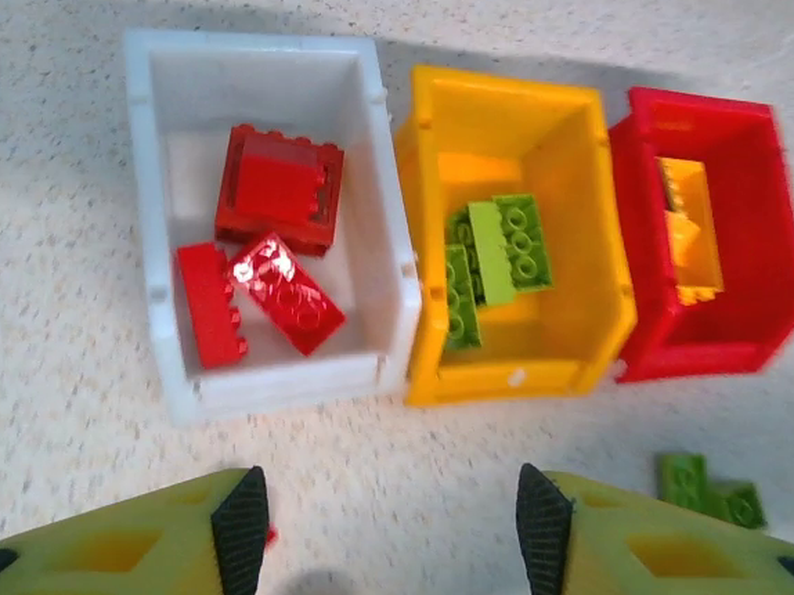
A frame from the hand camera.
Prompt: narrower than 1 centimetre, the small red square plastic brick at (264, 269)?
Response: nope

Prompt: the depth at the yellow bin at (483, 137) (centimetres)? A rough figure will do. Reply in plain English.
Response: From where the picture was taken, the yellow bin at (483, 137) is about 35 centimetres away.

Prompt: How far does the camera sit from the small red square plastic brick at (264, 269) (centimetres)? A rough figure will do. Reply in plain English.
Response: The camera is separated from the small red square plastic brick at (264, 269) by 28 centimetres.

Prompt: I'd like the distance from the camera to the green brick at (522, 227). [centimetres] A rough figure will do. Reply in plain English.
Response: The green brick at (522, 227) appears at a camera distance of 35 centimetres.

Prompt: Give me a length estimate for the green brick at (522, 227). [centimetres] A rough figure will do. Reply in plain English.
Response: At its longest, the green brick at (522, 227) measures roughly 6 centimetres.

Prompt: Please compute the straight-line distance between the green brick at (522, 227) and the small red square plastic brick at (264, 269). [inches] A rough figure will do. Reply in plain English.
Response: A straight line from the green brick at (522, 227) to the small red square plastic brick at (264, 269) would be 7 inches long.

